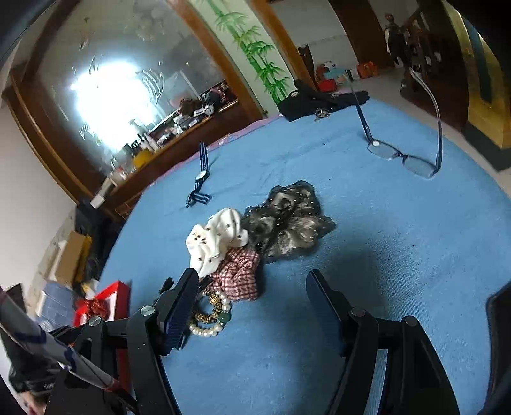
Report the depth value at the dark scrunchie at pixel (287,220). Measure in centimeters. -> 19.9 centimeters
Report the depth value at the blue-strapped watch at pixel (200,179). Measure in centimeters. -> 48.1 centimeters
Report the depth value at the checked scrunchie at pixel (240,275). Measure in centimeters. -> 18.9 centimeters
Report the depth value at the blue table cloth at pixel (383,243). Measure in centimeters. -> 16.9 centimeters
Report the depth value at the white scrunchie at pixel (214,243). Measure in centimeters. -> 17.6 centimeters
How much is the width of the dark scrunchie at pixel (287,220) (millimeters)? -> 95 millimeters
